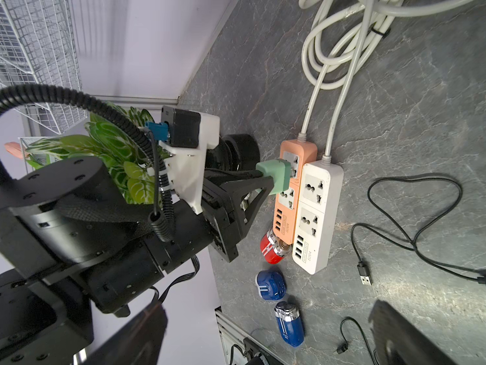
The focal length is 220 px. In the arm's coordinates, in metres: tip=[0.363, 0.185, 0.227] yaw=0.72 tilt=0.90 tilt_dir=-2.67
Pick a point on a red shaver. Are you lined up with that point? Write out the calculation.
Red shaver: at (269, 249)
Spot straight below the gripper: (430, 205)
Error right in the picture ~ -0.222 m
Error up in the picture ~ -0.135 m
Picture right, in the arm's axes = (cos(yaw), sin(yaw)) = (cos(0.72), sin(0.72)) = (0.752, 0.659)
Picture up, in the arm's axes = (-sin(yaw), cos(yaw)) = (-0.659, 0.752)
Move = error right * picture right + error up * picture up = -0.222 * (0.752, 0.659) + (-0.135) * (-0.659, 0.752) = (-0.078, -0.248) m
Goal = tip + move = (0.363, 0.185) + (-0.078, -0.248) = (0.285, -0.063) m
Distance to move = sqrt((-0.078)**2 + (-0.248)**2) = 0.260 m
Lined up (within 0.02 m)? 0.260 >= 0.02, so no
